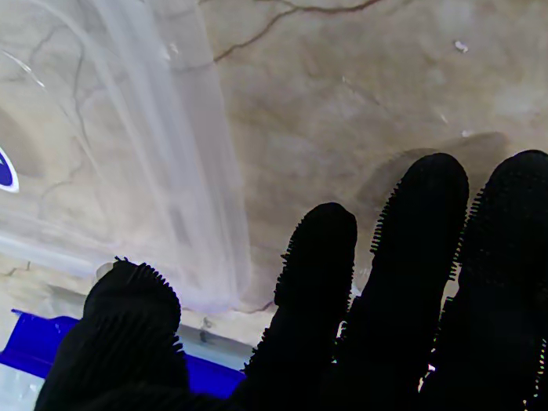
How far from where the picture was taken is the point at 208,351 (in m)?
0.237

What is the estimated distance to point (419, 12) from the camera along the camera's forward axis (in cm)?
8.2

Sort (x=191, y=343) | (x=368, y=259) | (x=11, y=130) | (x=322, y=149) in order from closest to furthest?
(x=322, y=149)
(x=368, y=259)
(x=11, y=130)
(x=191, y=343)

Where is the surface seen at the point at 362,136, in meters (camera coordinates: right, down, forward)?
(0.023, -0.017, 0.107)

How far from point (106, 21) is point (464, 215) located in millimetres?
104

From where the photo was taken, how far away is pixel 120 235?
0.193 m

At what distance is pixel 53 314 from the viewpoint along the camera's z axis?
30.6cm

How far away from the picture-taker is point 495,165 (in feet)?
0.333

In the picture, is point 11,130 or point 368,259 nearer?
point 368,259

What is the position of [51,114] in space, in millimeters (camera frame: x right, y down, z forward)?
(-72, -29, 153)

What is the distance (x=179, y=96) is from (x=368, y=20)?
0.058 meters

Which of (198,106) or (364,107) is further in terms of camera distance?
(198,106)

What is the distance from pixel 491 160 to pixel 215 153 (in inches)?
3.08

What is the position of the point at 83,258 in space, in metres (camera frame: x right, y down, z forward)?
(-0.091, 0.026, 0.222)

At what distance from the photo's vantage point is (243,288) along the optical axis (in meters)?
0.182

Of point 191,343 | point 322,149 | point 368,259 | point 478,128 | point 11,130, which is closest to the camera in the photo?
point 478,128

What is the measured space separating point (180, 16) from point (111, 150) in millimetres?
62

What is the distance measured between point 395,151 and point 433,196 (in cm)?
1.5

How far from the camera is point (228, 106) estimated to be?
0.391ft

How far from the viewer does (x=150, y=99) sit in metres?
0.130

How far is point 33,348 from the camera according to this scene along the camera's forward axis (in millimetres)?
230

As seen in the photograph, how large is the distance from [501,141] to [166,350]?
87 millimetres

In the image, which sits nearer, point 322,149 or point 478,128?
point 478,128
